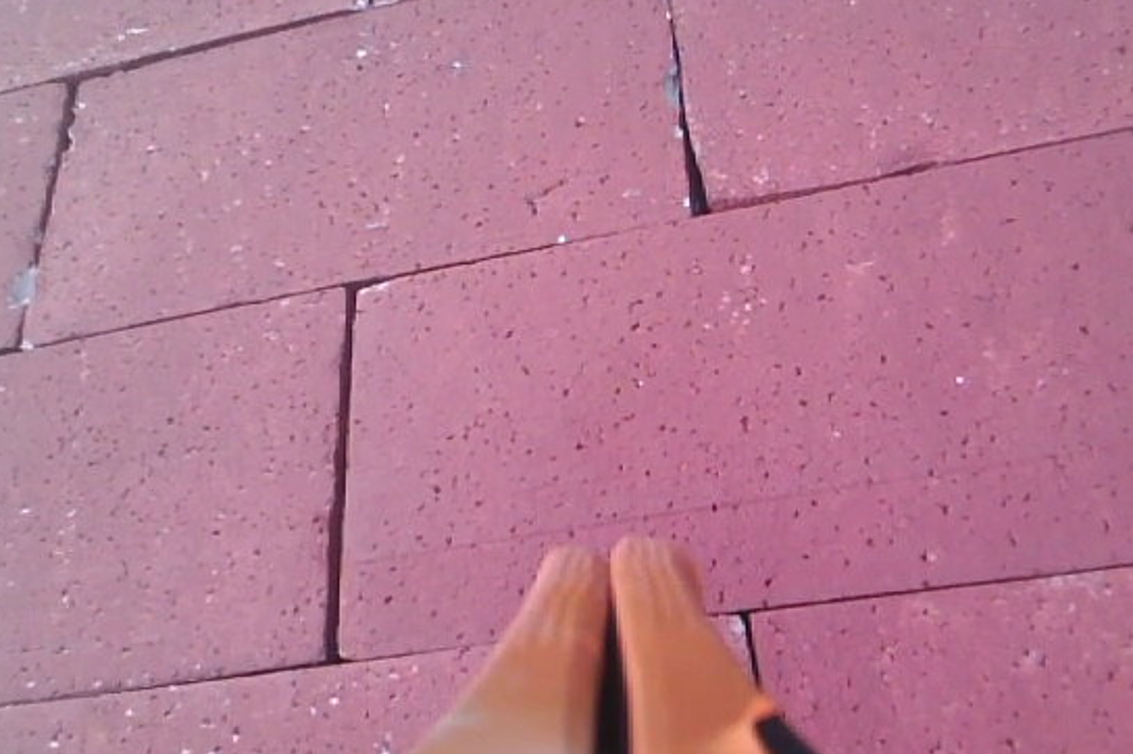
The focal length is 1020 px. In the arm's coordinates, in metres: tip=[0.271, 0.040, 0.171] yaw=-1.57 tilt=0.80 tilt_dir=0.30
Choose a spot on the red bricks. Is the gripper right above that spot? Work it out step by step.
Red bricks: pixel (769, 394)
Going straight down, the gripper lands at: (777, 703)
Offset right in the image ≈ 0.001 m
Offset up in the image ≈ 0.081 m
Image right, in the arm's axes = (cos(yaw), sin(yaw)) = (cos(-1.57), sin(-1.57)) = (0.001, -1.000)
Image up, in the arm's axes = (-sin(yaw), cos(yaw)) = (1.000, 0.001)
Move = offset right × image right + offset up × image up = 0.001 × (0.001, -1.000) + 0.081 × (1.000, 0.001) = (0.081, -0.001) m
New position = tip + move = (0.271, 0.040) + (0.081, -0.001) = (0.352, 0.039) m
Length of the move = √(0.081² + (-0.001)²) = 0.081 m
Lined up (within 0.02 m)? 0.081 ≥ 0.02, so no
